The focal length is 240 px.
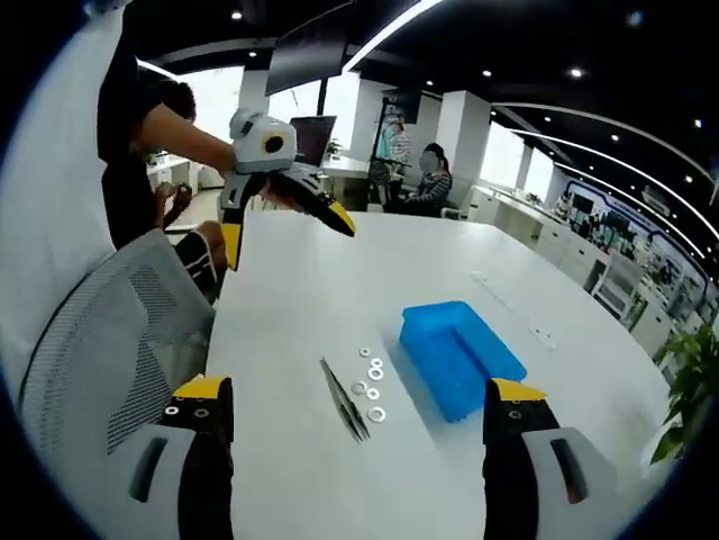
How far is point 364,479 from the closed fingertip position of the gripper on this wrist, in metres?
0.14

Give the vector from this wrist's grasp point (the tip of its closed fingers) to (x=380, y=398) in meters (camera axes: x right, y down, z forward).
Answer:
(0.019, 0.085, 0.128)

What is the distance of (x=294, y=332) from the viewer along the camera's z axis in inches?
12.79

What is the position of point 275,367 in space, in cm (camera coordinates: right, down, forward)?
(-10.5, 11.5, 26.7)

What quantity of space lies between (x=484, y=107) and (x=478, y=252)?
4417 millimetres

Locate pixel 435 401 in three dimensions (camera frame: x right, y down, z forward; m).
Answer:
(0.093, 0.157, 0.256)

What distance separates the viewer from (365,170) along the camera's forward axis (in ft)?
7.17

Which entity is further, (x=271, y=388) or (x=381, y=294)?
(x=381, y=294)

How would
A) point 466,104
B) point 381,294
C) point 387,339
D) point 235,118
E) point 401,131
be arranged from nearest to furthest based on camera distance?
1. point 235,118
2. point 387,339
3. point 381,294
4. point 401,131
5. point 466,104

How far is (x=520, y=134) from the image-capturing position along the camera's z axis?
162.43 inches

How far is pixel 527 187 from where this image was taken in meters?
4.84

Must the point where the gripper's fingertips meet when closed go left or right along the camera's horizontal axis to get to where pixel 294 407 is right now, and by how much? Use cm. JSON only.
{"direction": "left", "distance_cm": 7.6}

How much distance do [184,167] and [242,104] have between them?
5.071 feet

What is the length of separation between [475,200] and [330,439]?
11.947 ft

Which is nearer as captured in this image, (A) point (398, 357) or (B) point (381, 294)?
(A) point (398, 357)

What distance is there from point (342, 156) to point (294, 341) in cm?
395.2

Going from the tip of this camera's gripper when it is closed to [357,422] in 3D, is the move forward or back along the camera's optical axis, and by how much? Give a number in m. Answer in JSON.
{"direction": "forward", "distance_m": 0.098}

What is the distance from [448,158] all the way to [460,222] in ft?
11.53

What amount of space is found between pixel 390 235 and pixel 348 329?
1.404 ft

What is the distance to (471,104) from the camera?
312.5 cm

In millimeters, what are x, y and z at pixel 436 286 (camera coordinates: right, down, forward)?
(164, 24, 496)

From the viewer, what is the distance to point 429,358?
0.27 m

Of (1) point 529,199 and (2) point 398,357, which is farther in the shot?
(1) point 529,199

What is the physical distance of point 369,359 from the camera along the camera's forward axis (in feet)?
1.00

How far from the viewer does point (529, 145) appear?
4283mm

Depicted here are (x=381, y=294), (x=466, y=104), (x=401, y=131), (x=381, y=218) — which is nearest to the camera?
(x=381, y=294)

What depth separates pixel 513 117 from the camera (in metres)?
3.44
